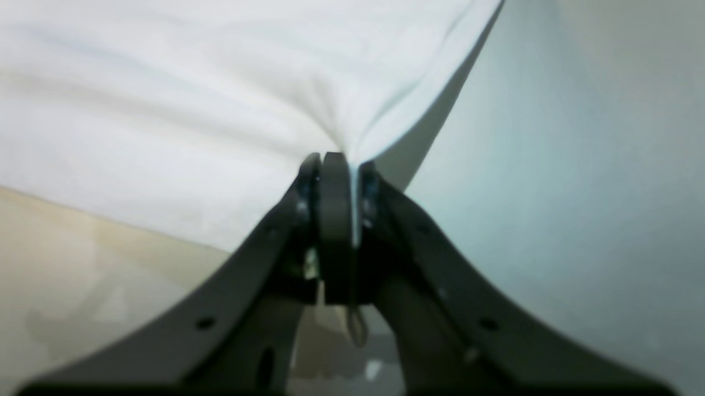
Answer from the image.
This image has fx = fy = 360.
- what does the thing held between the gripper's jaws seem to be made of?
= soft white fabric
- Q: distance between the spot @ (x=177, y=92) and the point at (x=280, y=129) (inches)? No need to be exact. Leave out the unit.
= 2
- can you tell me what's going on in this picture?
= a black gripper is pinching a piece of white cloth over a plain, pale surface, with folds fanning out from where it's held.
